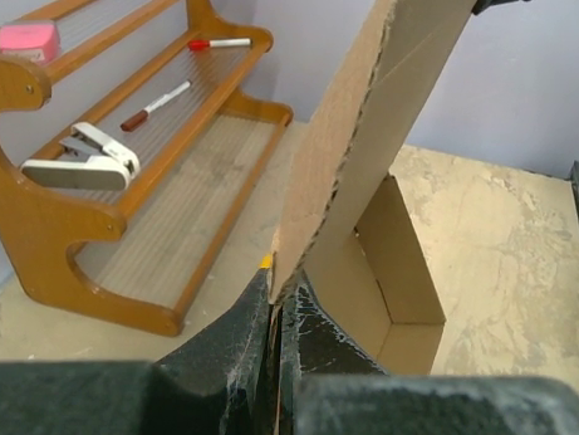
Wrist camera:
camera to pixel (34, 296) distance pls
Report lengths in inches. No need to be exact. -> 23 in.
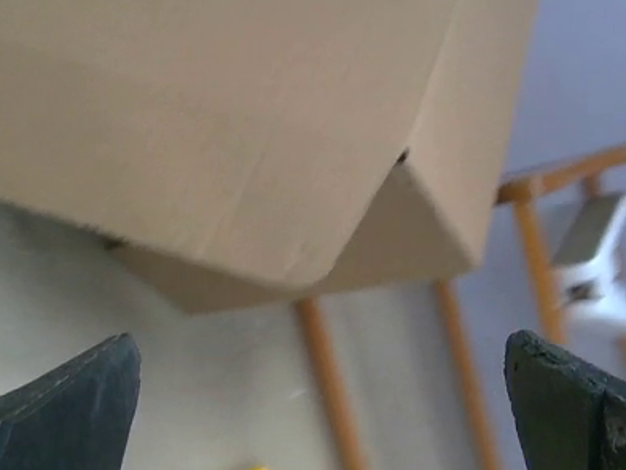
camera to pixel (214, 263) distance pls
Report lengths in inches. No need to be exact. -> 7 in.
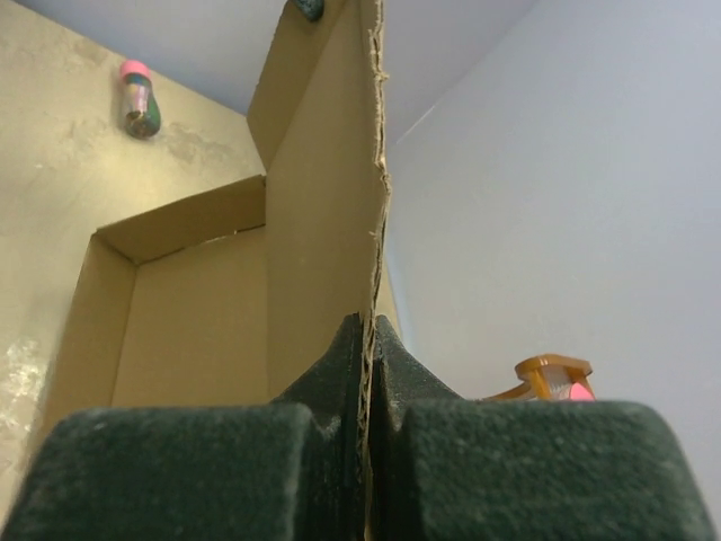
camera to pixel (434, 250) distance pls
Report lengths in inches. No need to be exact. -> 32 in.
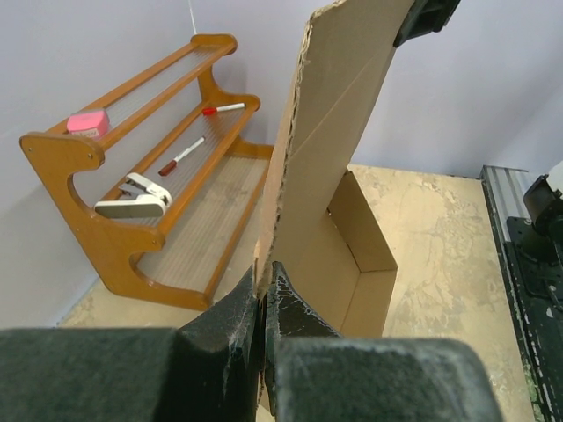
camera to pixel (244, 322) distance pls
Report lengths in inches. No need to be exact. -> 3 in.
